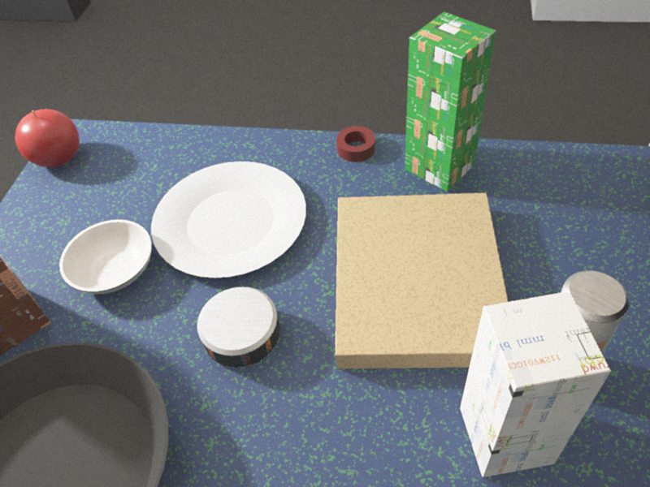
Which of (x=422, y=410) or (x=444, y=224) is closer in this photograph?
(x=422, y=410)

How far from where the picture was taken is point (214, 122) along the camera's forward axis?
1946 mm

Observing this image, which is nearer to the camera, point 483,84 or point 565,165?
point 483,84

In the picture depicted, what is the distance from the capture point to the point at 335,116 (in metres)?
1.920

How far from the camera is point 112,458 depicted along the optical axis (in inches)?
22.91

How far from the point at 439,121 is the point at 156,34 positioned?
6.262ft

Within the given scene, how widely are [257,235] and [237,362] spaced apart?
7.18 inches

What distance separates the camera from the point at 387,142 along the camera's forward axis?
84.8 centimetres

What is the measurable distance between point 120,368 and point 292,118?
142.1 cm

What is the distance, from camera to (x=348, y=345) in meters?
0.612

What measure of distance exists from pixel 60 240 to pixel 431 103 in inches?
19.50

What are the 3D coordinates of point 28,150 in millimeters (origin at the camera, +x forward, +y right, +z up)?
(818, -402, 126)

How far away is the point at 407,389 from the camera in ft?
1.997

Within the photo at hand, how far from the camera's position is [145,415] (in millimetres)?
603

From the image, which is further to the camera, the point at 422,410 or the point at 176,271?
the point at 176,271

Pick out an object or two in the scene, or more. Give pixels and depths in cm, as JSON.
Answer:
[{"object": "plate", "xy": [228, 219], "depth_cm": 77.1}, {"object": "box", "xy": [413, 279], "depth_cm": 65.8}]

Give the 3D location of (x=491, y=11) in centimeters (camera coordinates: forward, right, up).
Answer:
(224.1, 62.0, 86.2)

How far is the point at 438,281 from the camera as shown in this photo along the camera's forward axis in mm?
654
